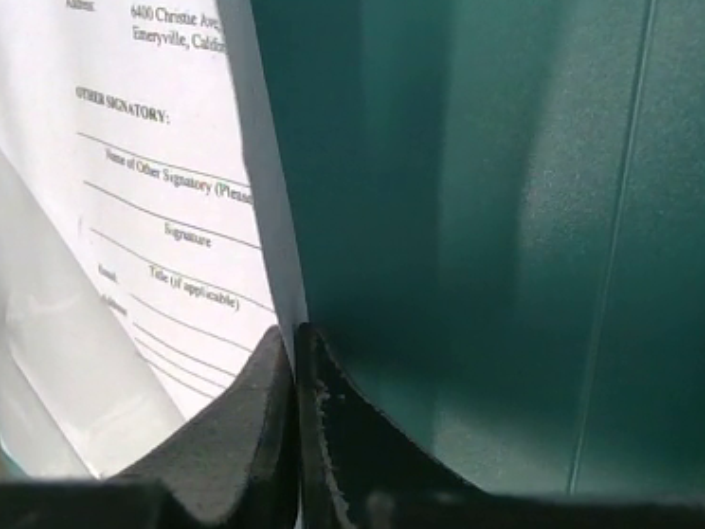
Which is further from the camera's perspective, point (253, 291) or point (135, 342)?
point (135, 342)

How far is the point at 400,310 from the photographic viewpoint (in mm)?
131

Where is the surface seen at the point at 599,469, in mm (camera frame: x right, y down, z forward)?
(37, 31, 115)

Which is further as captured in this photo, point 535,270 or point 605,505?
point 535,270

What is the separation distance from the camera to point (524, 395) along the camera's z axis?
12.0 cm

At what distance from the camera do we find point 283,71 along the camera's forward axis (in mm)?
130

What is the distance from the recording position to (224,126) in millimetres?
144

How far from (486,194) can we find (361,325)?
39 mm

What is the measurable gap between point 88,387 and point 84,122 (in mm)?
89

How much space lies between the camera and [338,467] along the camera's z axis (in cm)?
8.0

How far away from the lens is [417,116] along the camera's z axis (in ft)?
0.38

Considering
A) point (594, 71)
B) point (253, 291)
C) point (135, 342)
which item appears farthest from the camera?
point (135, 342)

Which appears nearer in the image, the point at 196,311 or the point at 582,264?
the point at 582,264

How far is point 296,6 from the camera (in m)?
0.12

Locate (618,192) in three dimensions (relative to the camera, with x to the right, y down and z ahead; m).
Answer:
(0.035, -0.010, 0.100)

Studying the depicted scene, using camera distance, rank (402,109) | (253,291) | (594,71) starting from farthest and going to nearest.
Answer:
(253,291) > (402,109) > (594,71)

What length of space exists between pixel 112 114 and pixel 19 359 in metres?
0.13

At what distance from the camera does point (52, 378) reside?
0.803 feet

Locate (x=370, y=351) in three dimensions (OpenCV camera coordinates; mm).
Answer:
(3, 16, 139)

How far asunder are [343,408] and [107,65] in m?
0.11

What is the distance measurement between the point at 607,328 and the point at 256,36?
0.08 meters

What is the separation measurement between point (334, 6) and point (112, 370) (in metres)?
0.14

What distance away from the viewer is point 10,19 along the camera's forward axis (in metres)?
0.19
